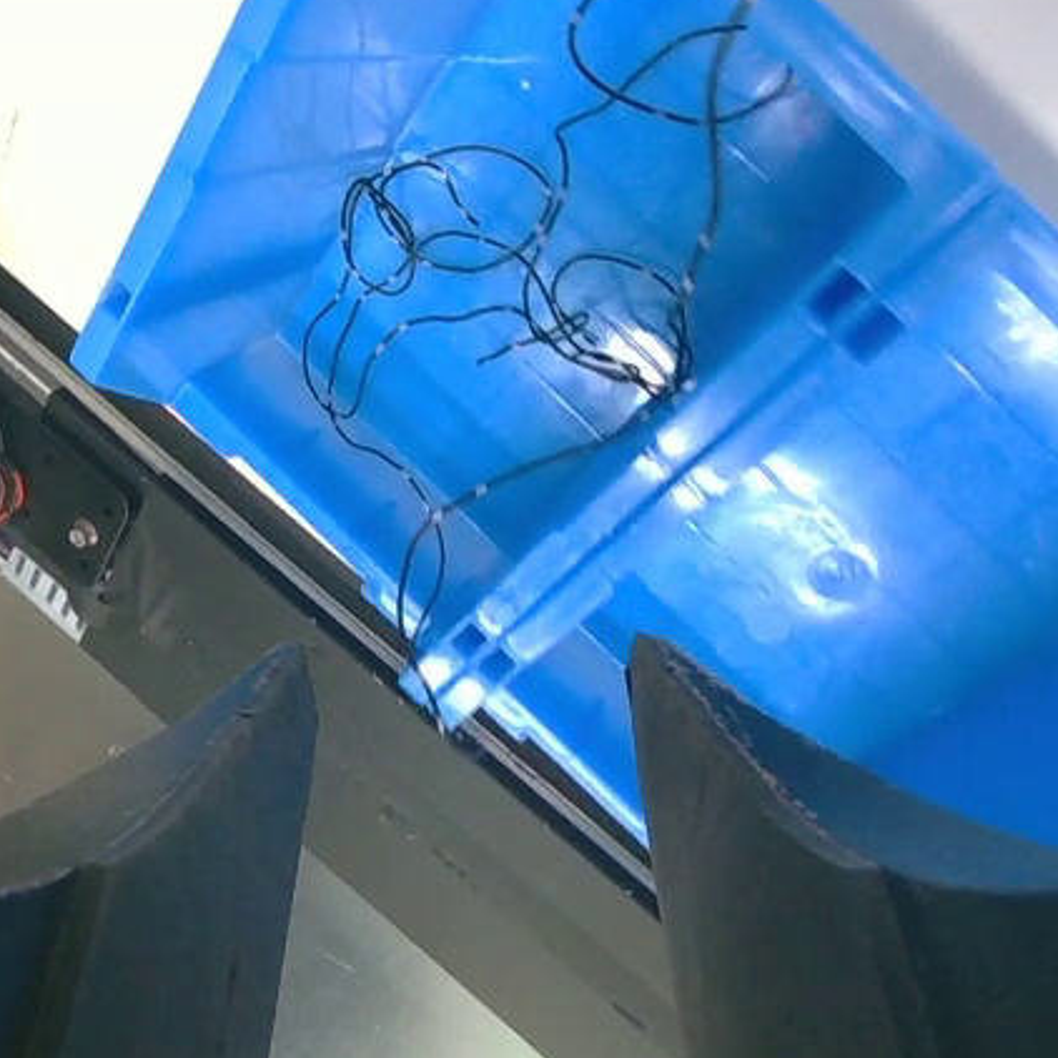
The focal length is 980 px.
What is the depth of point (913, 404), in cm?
30.8
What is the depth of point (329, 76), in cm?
26.4
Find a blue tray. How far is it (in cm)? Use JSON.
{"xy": [913, 480], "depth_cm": 31.8}
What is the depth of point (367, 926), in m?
0.530
